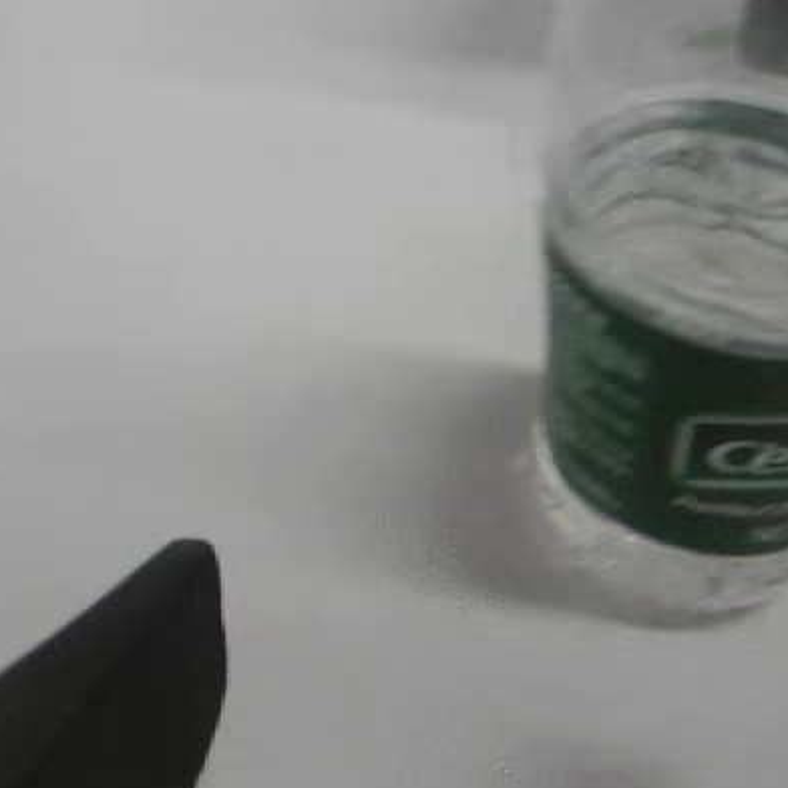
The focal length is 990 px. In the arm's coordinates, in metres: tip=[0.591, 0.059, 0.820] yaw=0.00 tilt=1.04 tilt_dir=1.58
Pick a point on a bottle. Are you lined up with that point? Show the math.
Bottle: at (694, 413)
Where the gripper would land, going straight down: (521, 766)
Error right in the image ≈ 0.025 m
Error up in the image ≈ 0.034 m
Image right, in the arm's axes = (cos(yaw), sin(yaw)) = (cos(0.00), sin(0.00)) = (1.000, 0.000)
Image up, in the arm's axes = (-sin(yaw), cos(yaw)) = (0.000, 1.000)
Move = error right × image right + error up × image up = 0.025 × (1.000, 0.000) + 0.034 × (0.000, 1.000) = (0.025, 0.034) m
Goal = tip + move = (0.591, 0.059) + (0.025, 0.034) = (0.616, 0.093) m
Distance to move = √(0.025² + 0.034²) = 0.042 m
Lined up (within 0.02 m)? 0.042 ≥ 0.02, so no
